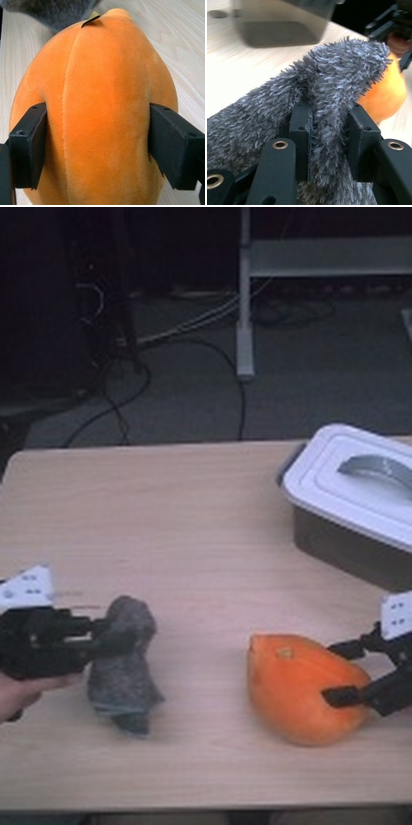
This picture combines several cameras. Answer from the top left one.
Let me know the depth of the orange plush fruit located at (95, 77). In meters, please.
about 0.083 meters
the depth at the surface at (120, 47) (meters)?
about 0.090 meters
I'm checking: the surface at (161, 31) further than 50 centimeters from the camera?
no
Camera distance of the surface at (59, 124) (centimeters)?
about 7.9 centimeters
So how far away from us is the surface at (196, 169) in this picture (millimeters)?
about 71 millimeters
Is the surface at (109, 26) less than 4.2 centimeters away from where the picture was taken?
no
